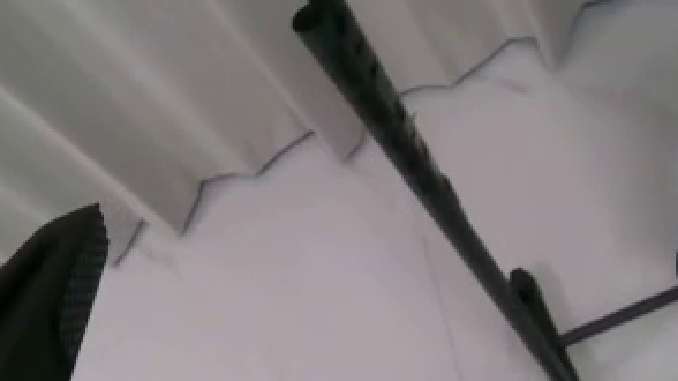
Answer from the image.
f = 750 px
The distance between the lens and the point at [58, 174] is 4.6 ft.
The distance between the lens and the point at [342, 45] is 1.5 ft.
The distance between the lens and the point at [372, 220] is 4.4 ft.
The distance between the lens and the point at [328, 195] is 4.7 ft.
